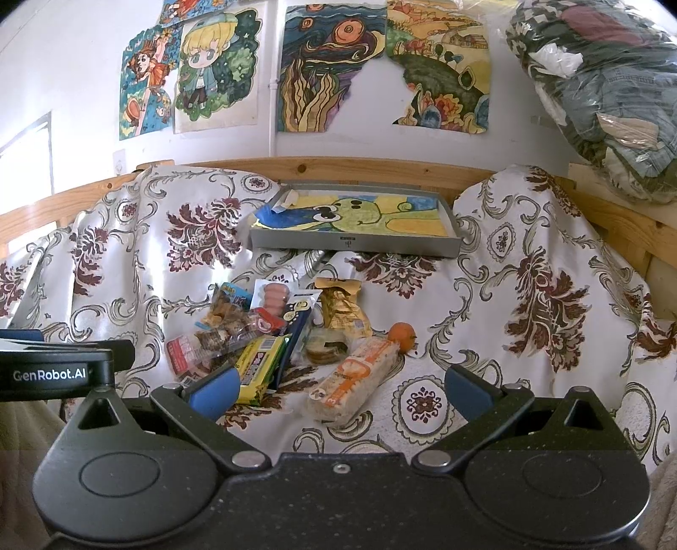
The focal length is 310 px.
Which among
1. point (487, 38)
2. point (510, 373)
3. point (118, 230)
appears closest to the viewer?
point (510, 373)

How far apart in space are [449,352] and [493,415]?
0.979 feet

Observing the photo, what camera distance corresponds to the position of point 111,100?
68.7 cm

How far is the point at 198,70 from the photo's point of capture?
0.647 m

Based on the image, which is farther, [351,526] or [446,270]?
[446,270]

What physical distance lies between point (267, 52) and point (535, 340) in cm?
84.0

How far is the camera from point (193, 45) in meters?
0.612

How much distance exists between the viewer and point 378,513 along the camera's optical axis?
0.137 ft

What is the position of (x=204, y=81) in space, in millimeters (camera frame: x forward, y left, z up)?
(662, 378, 572)

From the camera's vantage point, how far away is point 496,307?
1.292 ft

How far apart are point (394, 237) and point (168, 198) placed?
42.8 centimetres

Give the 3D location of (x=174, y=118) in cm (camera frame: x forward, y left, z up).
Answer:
(71.0, 47.8, 49.3)

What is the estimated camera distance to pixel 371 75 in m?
0.632

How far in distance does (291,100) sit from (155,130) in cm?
43.3

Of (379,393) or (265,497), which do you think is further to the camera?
(379,393)

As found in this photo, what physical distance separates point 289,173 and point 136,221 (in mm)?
364

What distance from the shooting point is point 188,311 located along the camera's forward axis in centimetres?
41.0

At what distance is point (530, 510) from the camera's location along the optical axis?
0.119 ft

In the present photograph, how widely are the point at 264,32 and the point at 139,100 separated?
43.9 cm

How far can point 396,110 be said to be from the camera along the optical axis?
664 mm

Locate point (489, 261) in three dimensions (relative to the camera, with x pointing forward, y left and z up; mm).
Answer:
(465, -234, 48)

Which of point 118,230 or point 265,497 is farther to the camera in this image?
point 118,230

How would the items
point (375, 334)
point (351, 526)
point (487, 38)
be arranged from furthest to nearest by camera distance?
point (487, 38)
point (375, 334)
point (351, 526)
